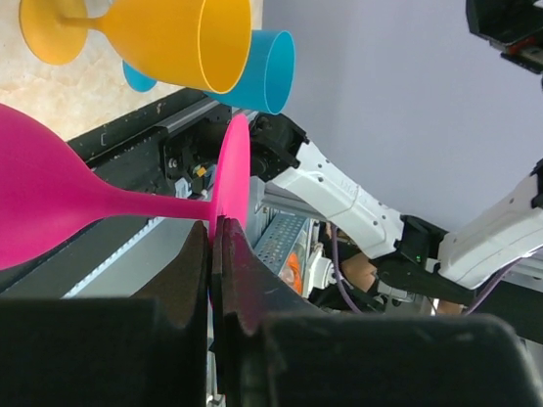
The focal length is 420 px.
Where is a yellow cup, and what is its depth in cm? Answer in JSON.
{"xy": [175, 24], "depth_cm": 26.9}
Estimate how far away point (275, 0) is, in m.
0.809
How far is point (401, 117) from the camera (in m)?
0.793
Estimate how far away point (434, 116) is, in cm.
76.3
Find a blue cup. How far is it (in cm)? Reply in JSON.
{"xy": [258, 94], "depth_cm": 39.1}
